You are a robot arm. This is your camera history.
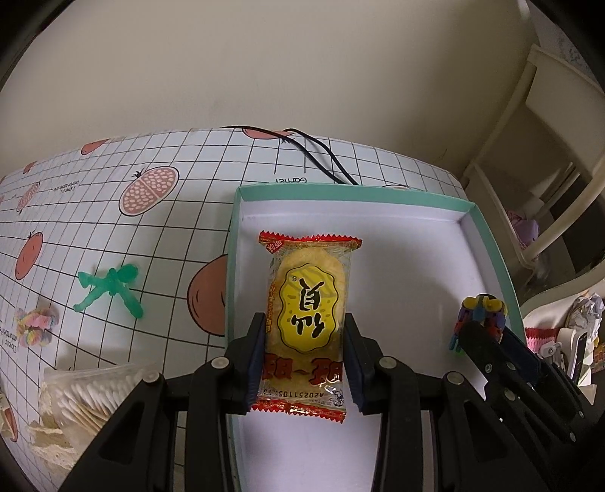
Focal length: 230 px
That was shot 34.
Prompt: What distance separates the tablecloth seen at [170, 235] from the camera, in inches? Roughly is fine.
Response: 7 inches

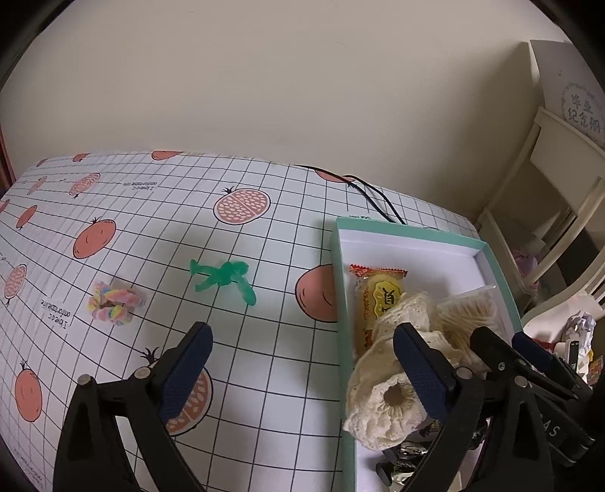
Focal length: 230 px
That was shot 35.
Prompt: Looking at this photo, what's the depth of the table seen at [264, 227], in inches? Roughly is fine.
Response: 10 inches

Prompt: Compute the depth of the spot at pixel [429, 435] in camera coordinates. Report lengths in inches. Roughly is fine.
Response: 4 inches

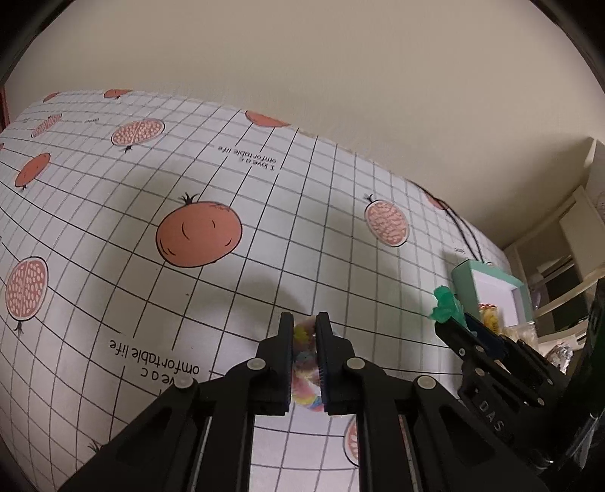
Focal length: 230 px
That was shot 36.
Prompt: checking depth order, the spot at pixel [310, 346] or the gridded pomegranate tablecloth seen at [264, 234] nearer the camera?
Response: the spot at pixel [310, 346]

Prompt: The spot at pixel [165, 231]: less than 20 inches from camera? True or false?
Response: true

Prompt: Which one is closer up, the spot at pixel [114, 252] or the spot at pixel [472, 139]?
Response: the spot at pixel [114, 252]

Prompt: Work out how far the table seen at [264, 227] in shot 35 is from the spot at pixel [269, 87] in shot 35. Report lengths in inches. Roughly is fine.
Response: 10 inches

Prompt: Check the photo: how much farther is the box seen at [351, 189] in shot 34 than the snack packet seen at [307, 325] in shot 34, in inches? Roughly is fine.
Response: 3 inches

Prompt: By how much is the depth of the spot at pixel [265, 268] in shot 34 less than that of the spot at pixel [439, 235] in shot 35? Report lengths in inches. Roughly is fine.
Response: 4 inches

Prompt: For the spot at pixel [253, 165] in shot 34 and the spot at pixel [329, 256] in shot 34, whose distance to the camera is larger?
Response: the spot at pixel [253, 165] in shot 34

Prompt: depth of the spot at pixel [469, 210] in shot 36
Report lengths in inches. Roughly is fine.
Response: 16 inches

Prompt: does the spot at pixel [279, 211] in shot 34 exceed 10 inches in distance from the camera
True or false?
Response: false

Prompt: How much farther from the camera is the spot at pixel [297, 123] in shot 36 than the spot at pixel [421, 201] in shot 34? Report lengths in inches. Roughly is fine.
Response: 6 inches

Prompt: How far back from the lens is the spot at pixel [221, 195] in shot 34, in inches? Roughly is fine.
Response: 8 inches

